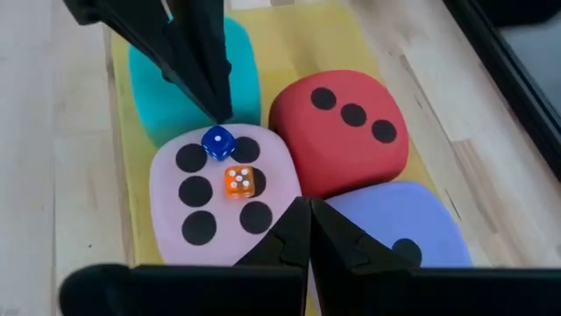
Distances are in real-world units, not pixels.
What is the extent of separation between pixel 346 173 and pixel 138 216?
6.31 inches

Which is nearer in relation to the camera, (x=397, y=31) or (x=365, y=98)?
(x=365, y=98)

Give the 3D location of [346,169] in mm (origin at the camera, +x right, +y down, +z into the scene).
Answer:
(37, 6, 169)

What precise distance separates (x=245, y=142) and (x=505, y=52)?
0.333 metres

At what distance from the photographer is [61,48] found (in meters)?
0.264

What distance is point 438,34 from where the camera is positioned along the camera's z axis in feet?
1.127

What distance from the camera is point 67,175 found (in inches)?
8.78

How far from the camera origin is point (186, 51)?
126 mm

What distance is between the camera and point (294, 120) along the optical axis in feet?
0.589

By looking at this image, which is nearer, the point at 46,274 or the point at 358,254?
the point at 358,254

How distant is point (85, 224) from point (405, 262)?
231 millimetres

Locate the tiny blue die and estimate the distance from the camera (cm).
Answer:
[217,140], 15.1 cm

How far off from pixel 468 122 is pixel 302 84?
213 mm

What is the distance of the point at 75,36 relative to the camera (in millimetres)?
272

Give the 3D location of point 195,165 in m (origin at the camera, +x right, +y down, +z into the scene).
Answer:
(-0.048, 0.003, 0.156)

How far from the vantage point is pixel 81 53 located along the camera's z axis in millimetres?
266

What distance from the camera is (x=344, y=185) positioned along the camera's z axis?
171 mm

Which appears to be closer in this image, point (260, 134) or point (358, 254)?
point (358, 254)
